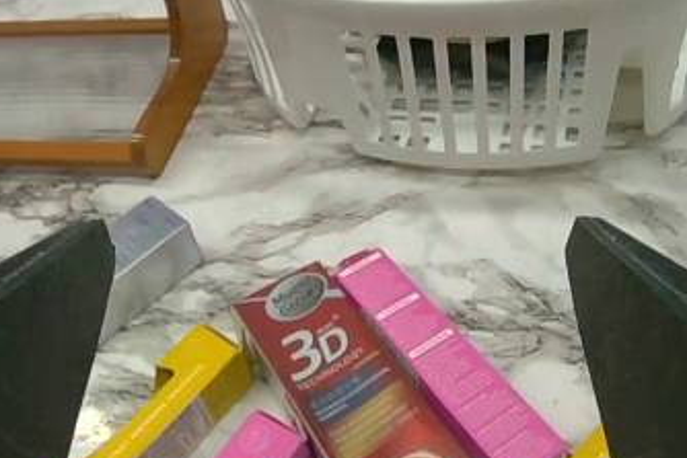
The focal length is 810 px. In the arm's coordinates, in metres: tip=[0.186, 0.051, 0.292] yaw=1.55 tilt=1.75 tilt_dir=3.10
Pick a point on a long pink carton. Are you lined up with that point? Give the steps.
Long pink carton: pixel (511, 444)
Where the gripper would land, going straight down: below the picture
Gap right in the picture ≈ 0.039 m
Gap up in the picture ≈ 0.092 m
Picture right, in the arm's axes = (cos(yaw), sin(yaw)) = (cos(1.55), sin(1.55)) = (0.021, 1.000)
Picture up, in the arm's axes = (-sin(yaw), cos(yaw)) = (-1.000, 0.021)
Move = gap right × picture right + gap up × picture up = 0.039 × (0.021, 1.000) + 0.092 × (-1.000, 0.021) = (-0.091, 0.041) m
Goal = tip + move = (0.186, 0.051) + (-0.091, 0.041) = (0.095, 0.092) m
Length of the move = √((-0.091)² + 0.041²) = 0.100 m
Lined up (within 0.02 m)? 0.100 ≥ 0.02, so no
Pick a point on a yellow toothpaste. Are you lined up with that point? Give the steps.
Yellow toothpaste: pixel (204, 374)
Where the gripper would land, going straight down: below the picture
Gap right in the picture ≈ -0.113 m
Gap up in the picture ≈ 0.143 m
Picture right, in the arm's axes = (cos(yaw), sin(yaw)) = (cos(1.55), sin(1.55)) = (0.021, 1.000)
Picture up, in the arm's axes = (-sin(yaw), cos(yaw)) = (-1.000, 0.021)
Move = gap right × picture right + gap up × picture up = -0.113 × (0.021, 1.000) + 0.143 × (-1.000, 0.021) = (-0.145, -0.110) m
Goal = tip + move = (0.186, 0.051) + (-0.145, -0.110) = (0.041, -0.059) m
Length of the move = √((-0.145)² + (-0.110)²) = 0.182 m
Lined up (within 0.02 m)? 0.182 ≥ 0.02, so no
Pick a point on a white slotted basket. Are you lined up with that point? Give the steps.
White slotted basket: pixel (492, 77)
Where the gripper would land, going straight down: below the picture
Gap right in the picture ≈ 0.058 m
Gap up in the picture ≈ 0.303 m
Picture right, in the arm's axes = (cos(yaw), sin(yaw)) = (cos(1.55), sin(1.55)) = (0.021, 1.000)
Picture up, in the arm's axes = (-sin(yaw), cos(yaw)) = (-1.000, 0.021)
Move = gap right × picture right + gap up × picture up = 0.058 × (0.021, 1.000) + 0.303 × (-1.000, 0.021) = (-0.302, 0.064) m
Goal = tip + move = (0.186, 0.051) + (-0.302, 0.064) = (-0.116, 0.115) m
Length of the move = √((-0.302)² + 0.064²) = 0.309 m
Lined up (within 0.02 m)? 0.309 ≥ 0.02, so no
